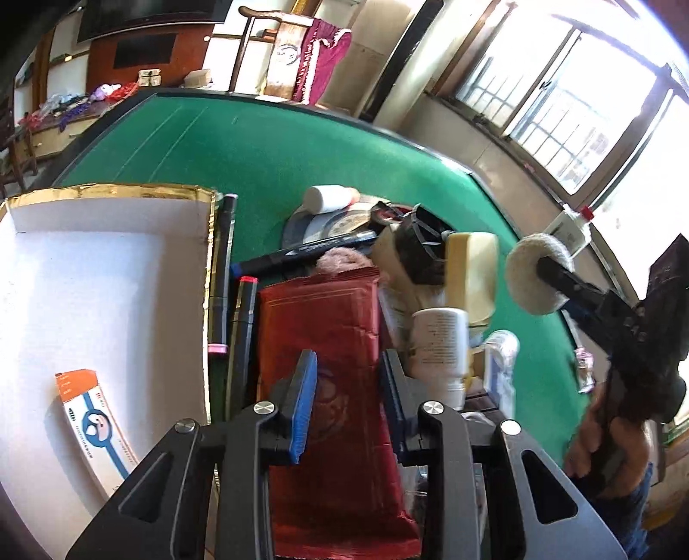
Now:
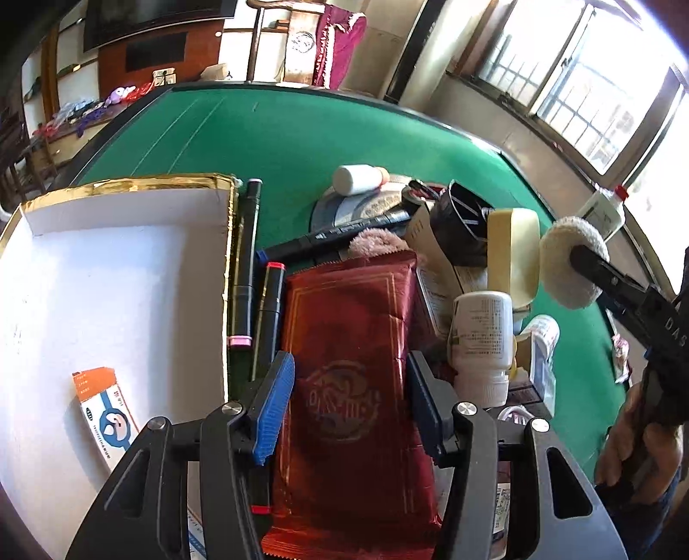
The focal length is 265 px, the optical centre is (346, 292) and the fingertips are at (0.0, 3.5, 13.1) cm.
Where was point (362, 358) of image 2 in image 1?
[330, 366]
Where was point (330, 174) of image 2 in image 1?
[301, 192]
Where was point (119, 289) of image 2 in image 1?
[100, 293]
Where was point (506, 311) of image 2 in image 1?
[462, 326]
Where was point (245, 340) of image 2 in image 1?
[221, 348]
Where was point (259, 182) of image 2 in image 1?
[235, 197]
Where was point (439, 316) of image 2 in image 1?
[399, 329]
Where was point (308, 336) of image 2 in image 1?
[280, 345]
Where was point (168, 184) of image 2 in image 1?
[151, 193]
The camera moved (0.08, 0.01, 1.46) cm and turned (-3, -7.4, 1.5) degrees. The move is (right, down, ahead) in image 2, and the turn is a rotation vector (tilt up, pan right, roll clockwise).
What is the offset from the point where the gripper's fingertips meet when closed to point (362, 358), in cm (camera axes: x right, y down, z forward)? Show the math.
Match in image 1: (330, 366)
Lens distortion: small
With the camera's turn undone = (330, 366) rotated by (3, 7.4, -1.5) degrees = (366, 351)
Disparity in y = 351 - 358 = -7 px, too small to triangulate
Estimated depth ≈ 10.8 cm
Right of the camera = (x - centre x) × depth / focal length = (362 - 346) × 10.8 / 265 = 0.7 cm
Down from the camera = (y - centre y) × depth / focal length = (358 - 292) × 10.8 / 265 = 2.7 cm
From the fingertips = (right, down, depth) - fingertips = (0.7, 2.7, 10.8) - (0.0, 3.5, 13.1) = (0.7, -0.8, -2.3) cm
Between the fingers? maybe
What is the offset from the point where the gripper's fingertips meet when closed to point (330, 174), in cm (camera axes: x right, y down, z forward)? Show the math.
Match in image 1: (301, 192)
Lens distortion: small
With the camera's turn undone = (301, 192) rotated by (3, 7.4, -1.5) degrees = (332, 178)
Disparity in y = 178 - 174 = 4 px, too small to triangulate
Estimated depth ≈ 27.3 cm
Right of the camera ≈ -1.8 cm
Down from the camera ≈ -13.2 cm
From the fingertips = (right, down, depth) - fingertips = (-1.8, -13.2, 27.3) - (0.0, 3.5, 13.1) = (-1.8, -16.7, 14.2) cm
Between the fingers? no
